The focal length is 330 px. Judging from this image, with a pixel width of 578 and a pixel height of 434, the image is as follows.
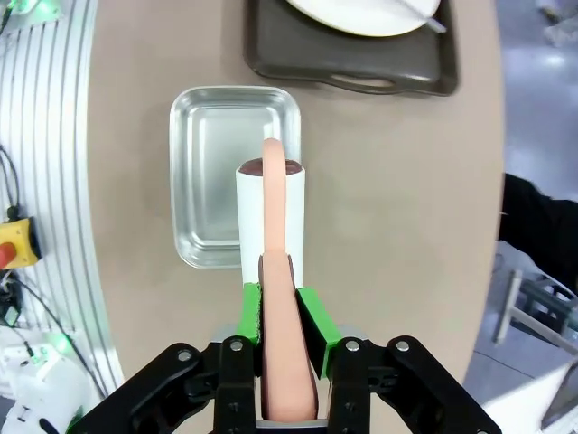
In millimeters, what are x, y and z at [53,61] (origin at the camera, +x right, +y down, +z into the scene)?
(-406, -278, 406)

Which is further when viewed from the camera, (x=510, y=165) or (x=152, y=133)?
(x=510, y=165)

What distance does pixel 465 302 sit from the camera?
477mm

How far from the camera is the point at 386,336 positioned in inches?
18.07

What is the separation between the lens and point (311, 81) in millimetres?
366

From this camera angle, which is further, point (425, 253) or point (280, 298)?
point (425, 253)

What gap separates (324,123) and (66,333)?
600 mm

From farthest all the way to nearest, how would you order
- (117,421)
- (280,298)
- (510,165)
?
(510,165)
(280,298)
(117,421)

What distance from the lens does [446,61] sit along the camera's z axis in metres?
0.37

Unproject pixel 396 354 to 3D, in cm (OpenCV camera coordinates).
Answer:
(3.5, 4.4, 9.9)

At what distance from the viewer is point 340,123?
383mm

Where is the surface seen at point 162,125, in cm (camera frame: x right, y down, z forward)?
(-14.7, -11.2, 34.5)

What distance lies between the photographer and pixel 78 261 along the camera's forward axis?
1.612ft

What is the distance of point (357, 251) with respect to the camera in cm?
42.1

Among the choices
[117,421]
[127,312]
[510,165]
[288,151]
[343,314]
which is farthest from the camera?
[510,165]

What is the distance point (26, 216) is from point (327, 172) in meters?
0.53

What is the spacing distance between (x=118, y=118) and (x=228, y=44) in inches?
6.07

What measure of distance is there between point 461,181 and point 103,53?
509 mm

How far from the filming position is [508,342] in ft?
5.28

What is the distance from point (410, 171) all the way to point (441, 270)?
6.31 inches

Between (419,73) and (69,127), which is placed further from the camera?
(69,127)

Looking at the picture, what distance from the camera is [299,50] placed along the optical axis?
35.3cm

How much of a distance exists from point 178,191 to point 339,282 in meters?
0.23
